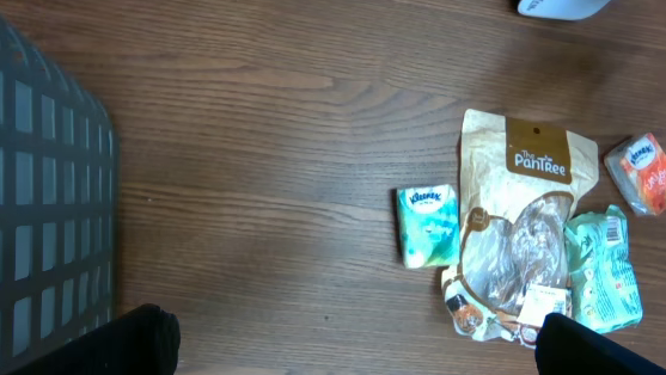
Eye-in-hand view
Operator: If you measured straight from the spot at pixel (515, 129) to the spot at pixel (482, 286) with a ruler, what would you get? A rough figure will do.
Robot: 16 centimetres
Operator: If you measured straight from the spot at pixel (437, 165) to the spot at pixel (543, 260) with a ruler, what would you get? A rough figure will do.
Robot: 14 centimetres
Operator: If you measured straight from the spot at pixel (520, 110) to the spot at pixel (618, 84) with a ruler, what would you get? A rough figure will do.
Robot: 12 centimetres
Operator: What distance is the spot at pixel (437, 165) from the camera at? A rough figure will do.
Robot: 39 centimetres
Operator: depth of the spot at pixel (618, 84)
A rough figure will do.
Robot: 41 centimetres
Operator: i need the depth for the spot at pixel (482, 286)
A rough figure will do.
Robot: 37 centimetres
